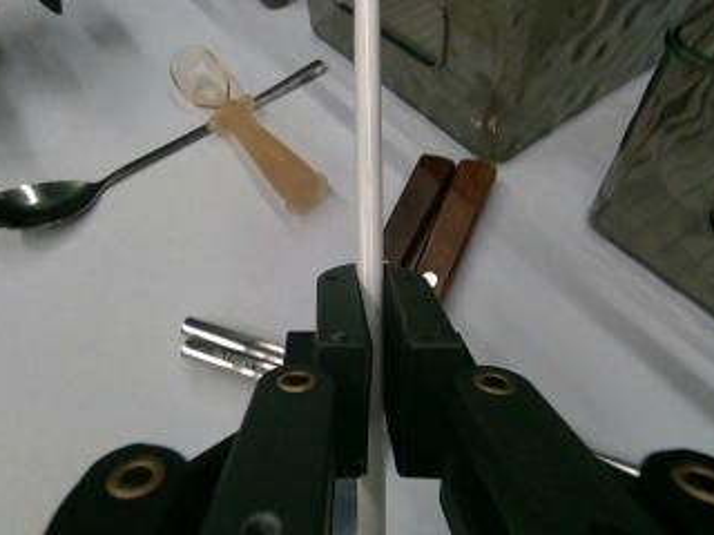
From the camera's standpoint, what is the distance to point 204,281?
0.20 metres

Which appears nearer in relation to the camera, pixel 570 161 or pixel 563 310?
pixel 563 310

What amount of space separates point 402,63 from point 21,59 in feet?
0.87

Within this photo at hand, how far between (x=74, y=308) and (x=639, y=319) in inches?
8.51

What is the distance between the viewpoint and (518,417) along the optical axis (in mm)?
63

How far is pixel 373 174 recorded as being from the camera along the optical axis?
0.313 feet

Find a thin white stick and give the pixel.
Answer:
(364, 134)

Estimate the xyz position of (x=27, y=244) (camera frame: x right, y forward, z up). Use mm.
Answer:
(-157, 218, 11)

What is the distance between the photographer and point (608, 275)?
7.20 inches

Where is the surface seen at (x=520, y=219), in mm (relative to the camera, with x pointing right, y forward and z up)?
(65, 199, 19)

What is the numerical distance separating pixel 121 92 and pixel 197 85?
48 mm

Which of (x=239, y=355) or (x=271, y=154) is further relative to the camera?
(x=271, y=154)

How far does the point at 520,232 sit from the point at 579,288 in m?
0.03

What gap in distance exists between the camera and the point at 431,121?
23.1cm

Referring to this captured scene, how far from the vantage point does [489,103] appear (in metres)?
0.19

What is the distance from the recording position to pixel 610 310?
0.17m

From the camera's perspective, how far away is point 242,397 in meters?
0.17

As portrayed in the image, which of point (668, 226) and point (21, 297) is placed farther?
point (21, 297)
